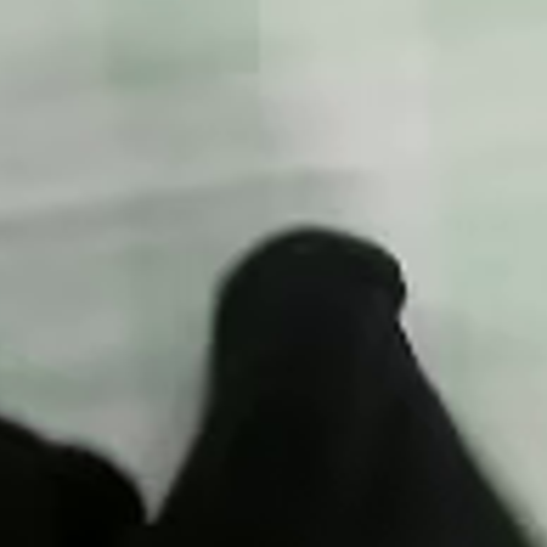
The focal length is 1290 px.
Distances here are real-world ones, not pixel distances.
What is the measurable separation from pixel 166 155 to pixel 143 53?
0.027 m

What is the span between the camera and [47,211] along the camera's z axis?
34.9 cm

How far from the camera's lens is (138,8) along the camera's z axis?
34.5 centimetres

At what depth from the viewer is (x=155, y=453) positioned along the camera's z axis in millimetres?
344

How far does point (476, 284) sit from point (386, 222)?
27 millimetres

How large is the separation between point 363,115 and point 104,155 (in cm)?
6.8

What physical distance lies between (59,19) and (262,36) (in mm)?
55

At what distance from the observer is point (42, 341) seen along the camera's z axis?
1.146ft

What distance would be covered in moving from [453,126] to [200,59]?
0.066 meters

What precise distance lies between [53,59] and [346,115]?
0.079 meters

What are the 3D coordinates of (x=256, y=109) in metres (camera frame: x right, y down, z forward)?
(-0.005, -0.042, 0.340)

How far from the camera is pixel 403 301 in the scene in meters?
0.334

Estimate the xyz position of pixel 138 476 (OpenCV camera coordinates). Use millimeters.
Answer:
(-36, 55, 345)

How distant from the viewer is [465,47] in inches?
13.08

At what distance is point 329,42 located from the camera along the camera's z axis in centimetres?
33.7

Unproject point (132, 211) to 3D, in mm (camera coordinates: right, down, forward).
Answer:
(-37, -17, 345)

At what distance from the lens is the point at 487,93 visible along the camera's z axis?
1.087 feet

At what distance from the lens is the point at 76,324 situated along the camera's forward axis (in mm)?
348
